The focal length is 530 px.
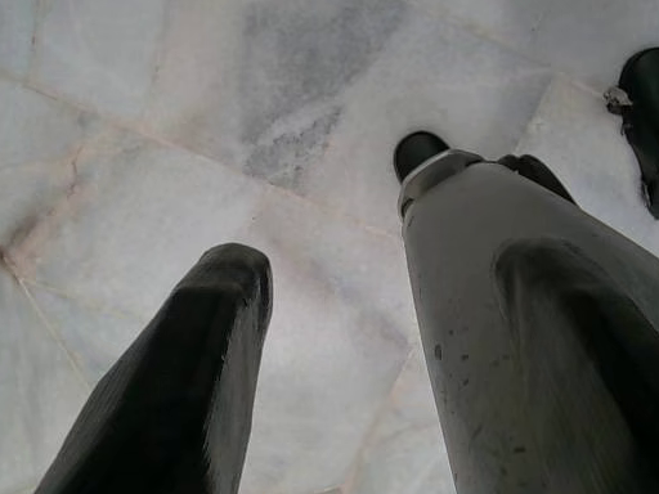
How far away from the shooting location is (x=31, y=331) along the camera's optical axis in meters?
0.696

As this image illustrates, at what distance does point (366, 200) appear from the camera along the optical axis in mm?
611

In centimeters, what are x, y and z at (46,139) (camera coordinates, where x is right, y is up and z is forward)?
(-33.5, 12.8, 63.2)

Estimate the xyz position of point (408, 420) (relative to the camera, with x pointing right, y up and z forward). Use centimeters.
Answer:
(10.3, -22.3, 67.4)

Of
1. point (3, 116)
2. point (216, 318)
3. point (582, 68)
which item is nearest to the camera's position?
point (216, 318)

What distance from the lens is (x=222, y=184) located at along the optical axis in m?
0.624

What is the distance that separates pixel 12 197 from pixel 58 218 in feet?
0.202

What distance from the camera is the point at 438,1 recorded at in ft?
1.814

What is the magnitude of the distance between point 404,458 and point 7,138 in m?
0.636

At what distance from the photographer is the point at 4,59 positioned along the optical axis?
0.615m

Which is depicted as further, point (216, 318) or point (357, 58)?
point (357, 58)

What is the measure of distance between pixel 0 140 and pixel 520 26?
0.617 metres

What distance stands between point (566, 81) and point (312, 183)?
1.000ft

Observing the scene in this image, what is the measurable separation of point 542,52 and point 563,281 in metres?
0.560

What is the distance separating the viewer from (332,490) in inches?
27.97

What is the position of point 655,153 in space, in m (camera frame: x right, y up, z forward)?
(0.352, 0.100, 0.546)

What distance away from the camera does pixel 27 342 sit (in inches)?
27.58

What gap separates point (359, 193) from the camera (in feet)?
2.001

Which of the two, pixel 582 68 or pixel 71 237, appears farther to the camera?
pixel 71 237

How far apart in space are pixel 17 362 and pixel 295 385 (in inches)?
14.62

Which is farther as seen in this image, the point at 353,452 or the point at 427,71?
the point at 353,452

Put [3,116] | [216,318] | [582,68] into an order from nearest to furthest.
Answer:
[216,318]
[582,68]
[3,116]

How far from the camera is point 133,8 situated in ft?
1.921
